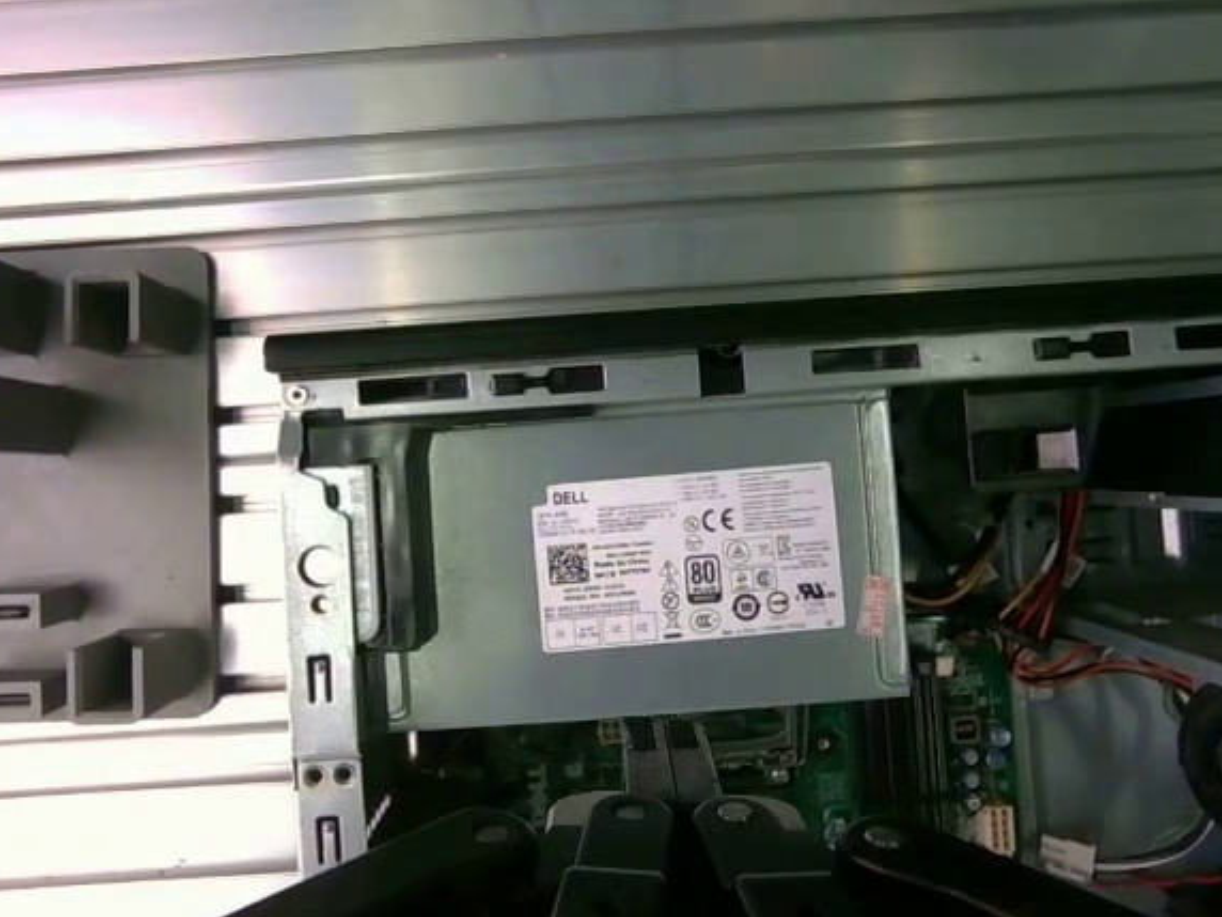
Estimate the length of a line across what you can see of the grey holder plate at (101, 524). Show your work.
Actual span ~ 20.5 cm
Edge pixels: (61, 251), (61, 717)
Span in the image = 717 - 251 = 466 px
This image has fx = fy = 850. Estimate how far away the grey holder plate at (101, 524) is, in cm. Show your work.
Depth = focal length * actual span / span in the image = 850 * 20.5 / 466 = 37.4 cm
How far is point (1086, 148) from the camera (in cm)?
37.8
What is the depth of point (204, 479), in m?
0.37
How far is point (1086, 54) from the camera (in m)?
0.38
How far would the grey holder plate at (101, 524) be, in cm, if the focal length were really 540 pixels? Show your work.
Depth = focal length * actual span / span in the image = 540 * 20.5 / 466 = 23.8 cm
